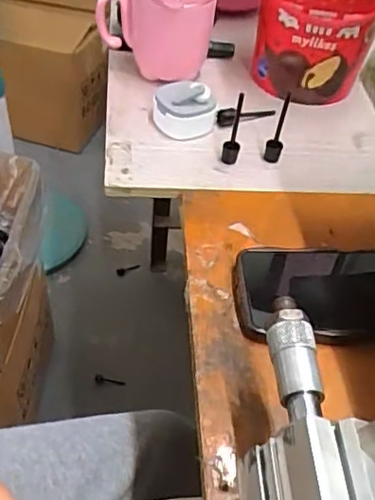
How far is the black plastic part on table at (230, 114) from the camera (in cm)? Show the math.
Edge pixels: (215, 119), (275, 111)
Real size ≈ 5.8 cm
Size in the image = √((275 - 215)² + (119 - 111)²) = 61 px
Focal length ≈ 550 px
Distance = focal length × real size / size in the image = 550 × 5.8 / 61 = 52.3 cm
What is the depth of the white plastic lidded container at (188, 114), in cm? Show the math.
Edge pixels: (151, 111), (217, 111)
Real size ≈ 6.0 cm
Size in the image = 217 - 151 = 66 px
Distance = focal length × real size / size in the image = 550 × 6.0 / 66 = 50.0 cm
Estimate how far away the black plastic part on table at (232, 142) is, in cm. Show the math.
Edge pixels: (244, 94), (226, 165)
Real size ≈ 6.2 cm
Size in the image = √((244 - 226)² + (165 - 94)²) = 73 px
Distance = focal length × real size / size in the image = 550 × 6.2 / 73 = 46.7 cm
